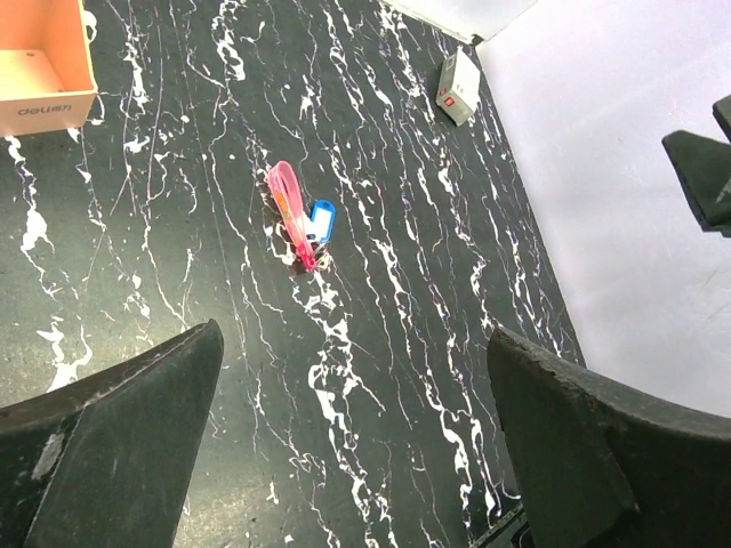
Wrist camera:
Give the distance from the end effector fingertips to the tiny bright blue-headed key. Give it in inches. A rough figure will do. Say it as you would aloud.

twelve inches

